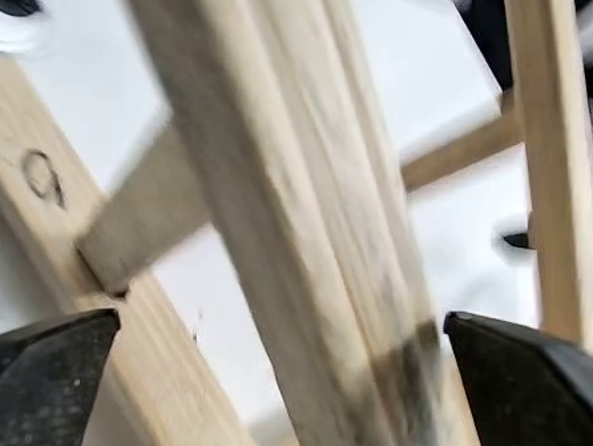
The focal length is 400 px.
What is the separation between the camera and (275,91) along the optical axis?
0.073 meters

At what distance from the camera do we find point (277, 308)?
2.80 inches

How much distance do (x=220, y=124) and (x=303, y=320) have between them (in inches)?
1.42

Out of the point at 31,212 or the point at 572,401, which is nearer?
the point at 572,401

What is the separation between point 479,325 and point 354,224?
32mm

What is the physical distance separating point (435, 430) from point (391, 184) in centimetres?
5.4

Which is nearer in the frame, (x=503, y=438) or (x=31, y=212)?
(x=503, y=438)

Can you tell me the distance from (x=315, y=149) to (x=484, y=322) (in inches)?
1.86

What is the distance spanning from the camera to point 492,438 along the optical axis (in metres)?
0.072

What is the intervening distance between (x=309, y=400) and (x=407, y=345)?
2.4 centimetres

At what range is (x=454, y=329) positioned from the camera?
86mm

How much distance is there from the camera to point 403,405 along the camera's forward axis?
0.078 metres

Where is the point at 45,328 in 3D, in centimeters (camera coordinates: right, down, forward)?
(-4.6, 1.9, 6.9)

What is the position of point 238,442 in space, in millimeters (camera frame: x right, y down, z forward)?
(-25, 95, 161)

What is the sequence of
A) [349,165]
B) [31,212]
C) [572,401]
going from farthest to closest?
[31,212]
[349,165]
[572,401]

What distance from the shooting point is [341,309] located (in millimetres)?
73

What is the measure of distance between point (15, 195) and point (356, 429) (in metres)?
0.168

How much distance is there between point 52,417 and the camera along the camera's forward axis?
6.4 cm

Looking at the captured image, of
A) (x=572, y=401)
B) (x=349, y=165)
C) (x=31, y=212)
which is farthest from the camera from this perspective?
(x=31, y=212)

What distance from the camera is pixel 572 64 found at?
18.2 cm

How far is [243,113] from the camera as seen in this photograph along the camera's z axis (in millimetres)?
69

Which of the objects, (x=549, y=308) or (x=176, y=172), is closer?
(x=176, y=172)

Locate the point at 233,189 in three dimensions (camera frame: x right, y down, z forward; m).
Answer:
(-0.011, -0.006, 0.070)
